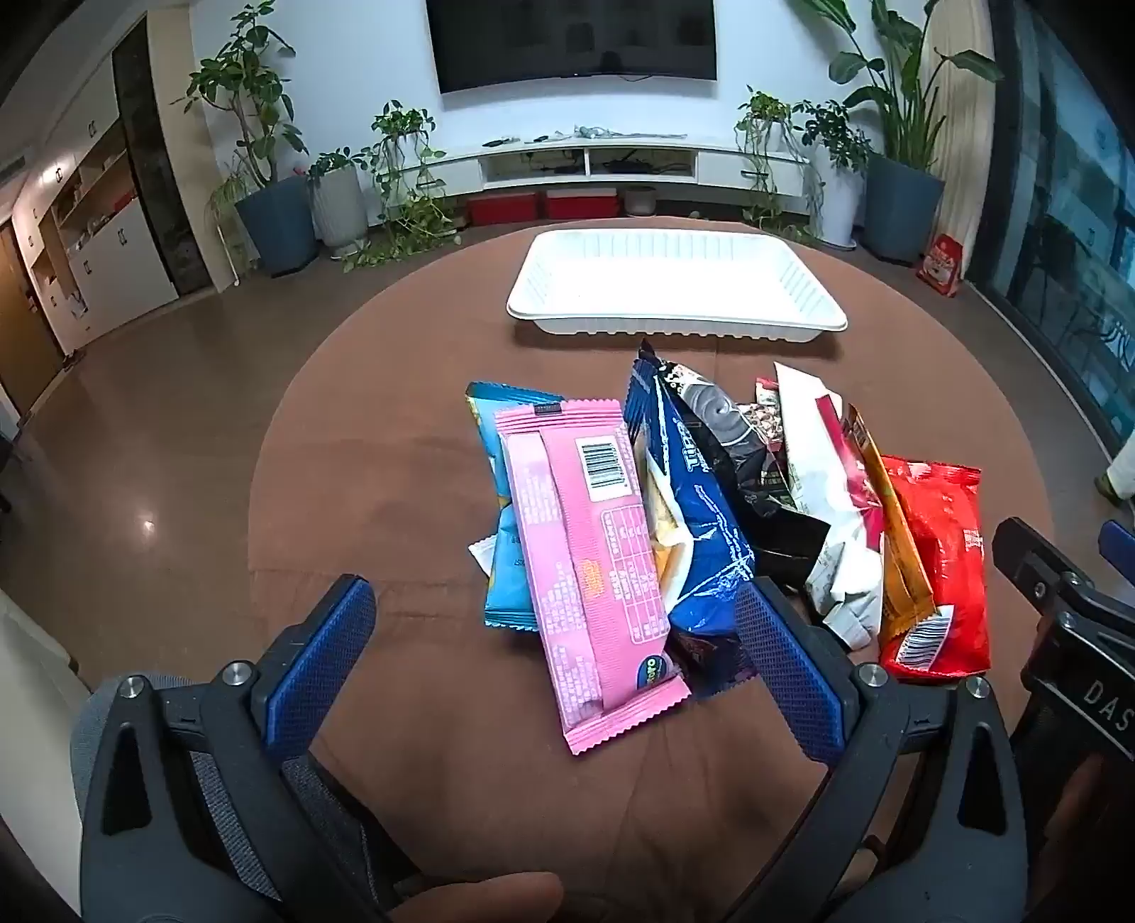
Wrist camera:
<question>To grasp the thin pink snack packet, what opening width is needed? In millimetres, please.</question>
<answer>about 44 mm</answer>
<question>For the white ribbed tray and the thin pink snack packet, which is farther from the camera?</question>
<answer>the white ribbed tray</answer>
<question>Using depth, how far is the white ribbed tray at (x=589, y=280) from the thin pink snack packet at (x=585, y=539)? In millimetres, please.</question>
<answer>about 327 mm</answer>
